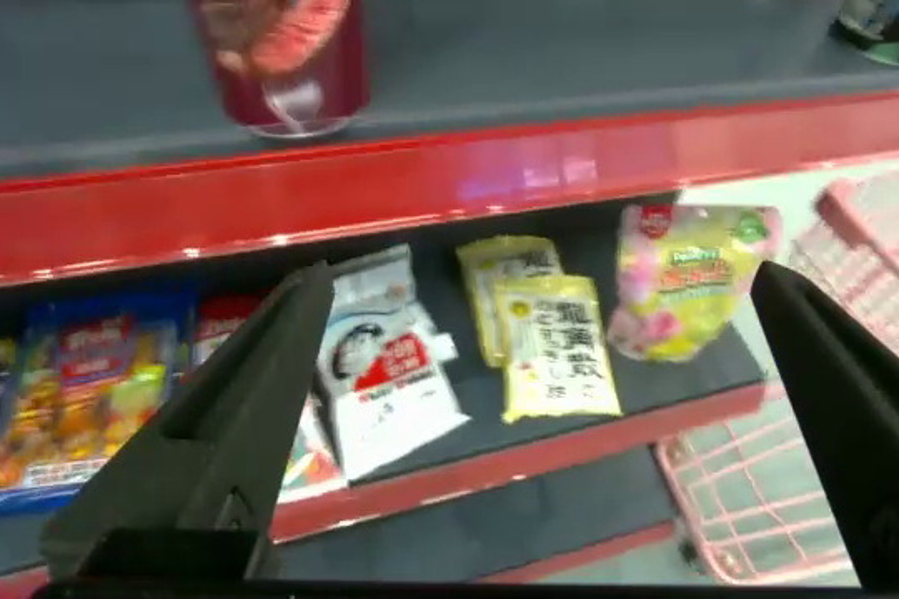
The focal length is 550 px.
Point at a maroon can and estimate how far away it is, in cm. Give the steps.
Position in the image: (283, 44)
Opposite edges: (213, 69), (363, 69)
Size in the image = 363 - 213 = 150 px
Real size: about 5.7 cm
Depth = focal length * real size / size in the image = 550 * 5.7 / 150 = 20.9 cm
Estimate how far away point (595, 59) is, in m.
0.288
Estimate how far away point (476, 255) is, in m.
0.737
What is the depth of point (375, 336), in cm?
60.9
